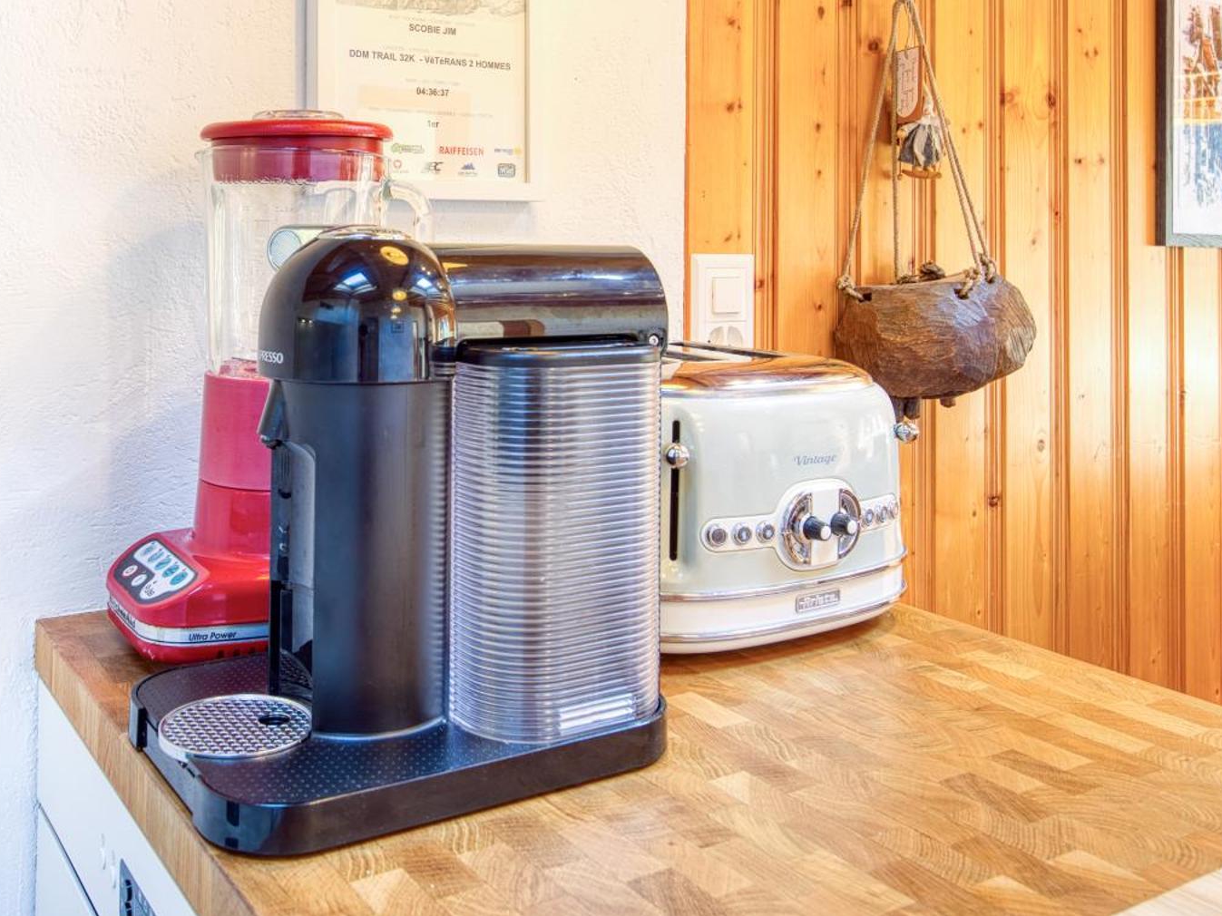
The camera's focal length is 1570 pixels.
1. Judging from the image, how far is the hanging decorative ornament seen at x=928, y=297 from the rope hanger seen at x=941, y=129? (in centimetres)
17.8 cm
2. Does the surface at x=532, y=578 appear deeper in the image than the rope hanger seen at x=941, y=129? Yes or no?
no
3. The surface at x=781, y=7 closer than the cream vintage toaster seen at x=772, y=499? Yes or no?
no
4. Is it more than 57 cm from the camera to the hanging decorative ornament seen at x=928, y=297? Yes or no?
yes
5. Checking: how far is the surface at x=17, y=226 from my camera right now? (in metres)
1.036 m
